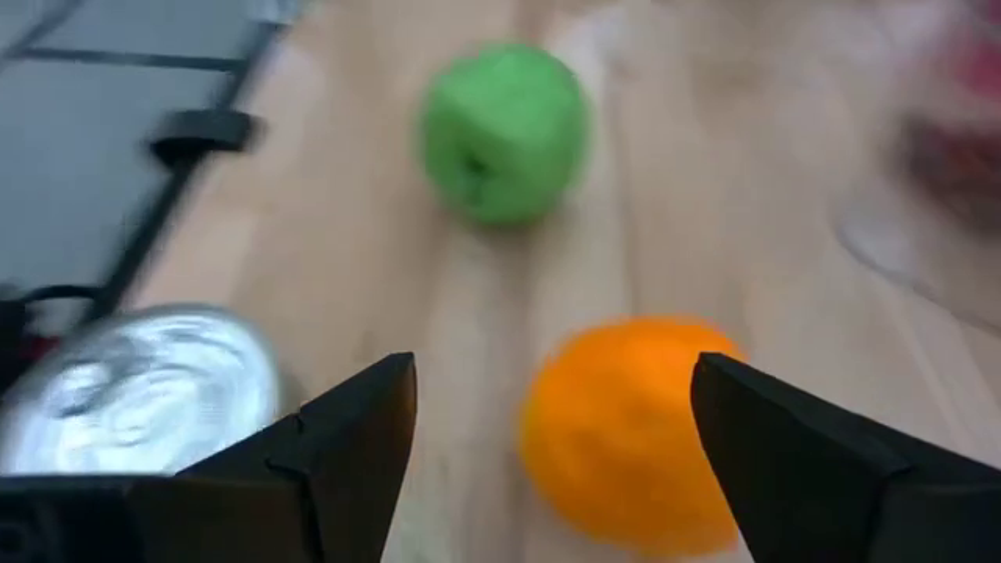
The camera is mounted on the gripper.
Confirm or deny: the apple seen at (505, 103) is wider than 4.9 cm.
yes
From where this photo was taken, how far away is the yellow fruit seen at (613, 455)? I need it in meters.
approximately 0.125 m
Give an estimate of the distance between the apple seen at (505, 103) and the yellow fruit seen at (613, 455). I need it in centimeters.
approximately 13.3 cm
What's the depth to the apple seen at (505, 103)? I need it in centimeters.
approximately 19.1 cm
